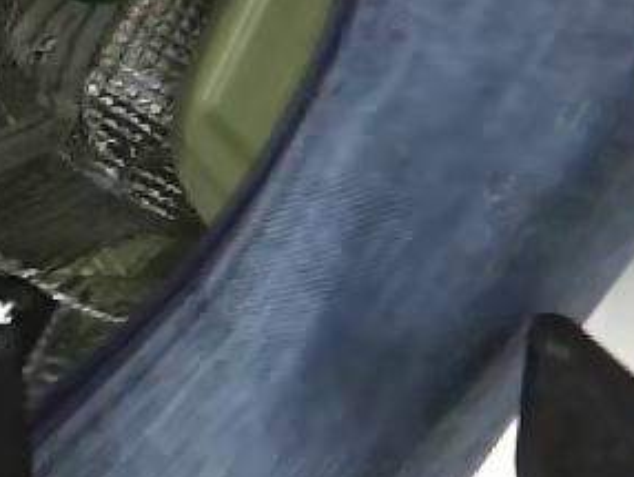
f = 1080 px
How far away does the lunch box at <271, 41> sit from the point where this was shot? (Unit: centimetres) Approx. 25.4 cm
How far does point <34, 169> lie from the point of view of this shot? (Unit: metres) Approx. 0.297 m
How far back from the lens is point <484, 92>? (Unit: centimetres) Approx. 11.9 cm
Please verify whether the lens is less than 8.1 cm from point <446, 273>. No
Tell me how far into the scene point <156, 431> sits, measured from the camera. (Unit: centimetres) Approx. 13.0 cm
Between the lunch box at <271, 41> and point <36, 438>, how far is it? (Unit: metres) Approx. 0.144 m
